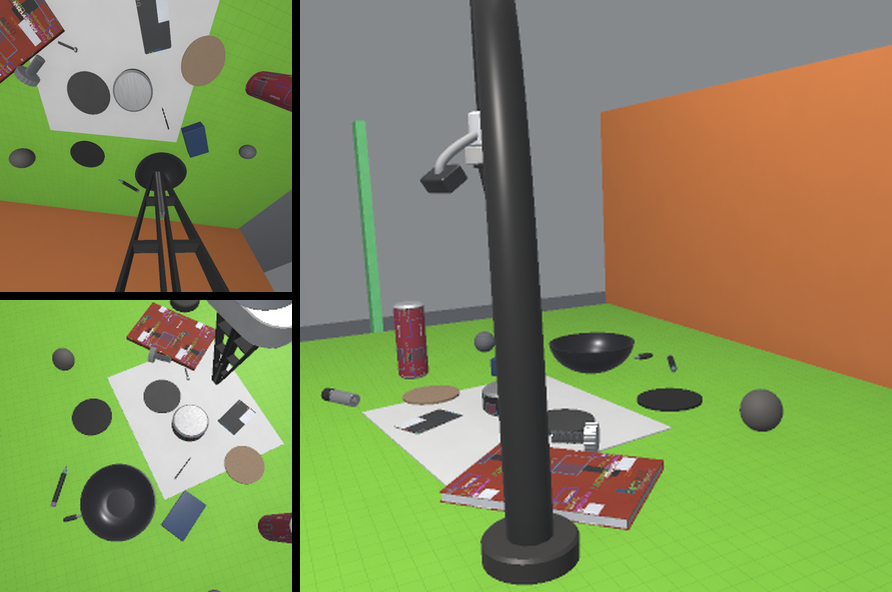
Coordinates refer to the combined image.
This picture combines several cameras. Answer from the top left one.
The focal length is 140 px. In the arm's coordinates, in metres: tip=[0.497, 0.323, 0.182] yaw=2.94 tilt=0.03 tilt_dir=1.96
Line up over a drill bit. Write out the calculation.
Drill bit: at (166, 120)
Going straight down, the gripper lands at: (147, 102)
Gap right in the picture ≈ 0.049 m
Gap up in the picture ≈ -0.057 m
Picture right, in the arm's axes = (cos(yaw), sin(yaw)) = (cos(2.94), sin(2.94)) = (-0.980, 0.200)
Picture up, in the arm's axes = (-sin(yaw), cos(yaw)) = (-0.200, -0.980)
Move = gap right * picture right + gap up * picture up = 0.049 * (-0.980, 0.200) + (-0.057) * (-0.200, -0.980) = (-0.037, 0.066) m
Goal = tip + move = (0.497, 0.323) + (-0.037, 0.066) = (0.460, 0.389) m
Length of the move = sqrt((-0.037)^2 + 0.066^2) = 0.076 m
Lined up already (within 0.02 m)? 0.076 >= 0.02, so no
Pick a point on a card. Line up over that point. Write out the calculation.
Card: at (154, 24)
Going straight down, the gripper lands at: (147, 102)
Gap right in the picture ≈ 0.013 m
Gap up in the picture ≈ 0.132 m
Picture right, in the arm's axes = (cos(yaw), sin(yaw)) = (cos(2.94), sin(2.94)) = (-0.980, 0.200)
Picture up, in the arm's axes = (-sin(yaw), cos(yaw)) = (-0.200, -0.980)
Move = gap right * picture right + gap up * picture up = 0.013 * (-0.980, 0.200) + 0.132 * (-0.200, -0.980) = (-0.039, -0.127) m
Goal = tip + move = (0.497, 0.323) + (-0.039, -0.127) = (0.458, 0.196) m
Length of the move = sqrt((-0.039)^2 + (-0.127)^2) = 0.133 m
Lined up already (within 0.02 m)? 0.133 >= 0.02, so no
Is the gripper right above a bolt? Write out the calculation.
Bolt: at (68, 46)
Going straight down, the gripper lands at: (147, 102)
Gap right in the picture ≈ -0.153 m
Gap up in the picture ≈ 0.100 m
Picture right, in the arm's axes = (cos(yaw), sin(yaw)) = (cos(2.94), sin(2.94)) = (-0.980, 0.200)
Picture up, in the arm's axes = (-sin(yaw), cos(yaw)) = (-0.200, -0.980)
Move = gap right * picture right + gap up * picture up = -0.153 * (-0.980, 0.200) + 0.100 * (-0.200, -0.980) = (0.130, -0.129) m
Goal = tip + move = (0.497, 0.323) + (0.130, -0.129) = (0.627, 0.194) m
Length of the move = sqrt(0.130^2 + (-0.129)^2) = 0.183 m
Lined up (within 0.02 m)? 0.183 >= 0.02, so no
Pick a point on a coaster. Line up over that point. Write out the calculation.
Coaster: at (88, 93)
Going straight down, the gripper lands at: (147, 102)
Gap right in the picture ≈ -0.137 m
Gap up in the picture ≈ 0.014 m
Picture right, in the arm's axes = (cos(yaw), sin(yaw)) = (cos(2.94), sin(2.94)) = (-0.980, 0.200)
Picture up, in the arm's axes = (-sin(yaw), cos(yaw)) = (-0.200, -0.980)
Move = gap right * picture right + gap up * picture up = -0.137 * (-0.980, 0.200) + 0.014 * (-0.200, -0.980) = (0.131, -0.041) m
Goal = tip + move = (0.497, 0.323) + (0.131, -0.041) = (0.628, 0.282) m
Length of the move = sqrt(0.131^2 + (-0.041)^2) = 0.137 m
Lined up already (within 0.02 m)? 0.137 >= 0.02, so no
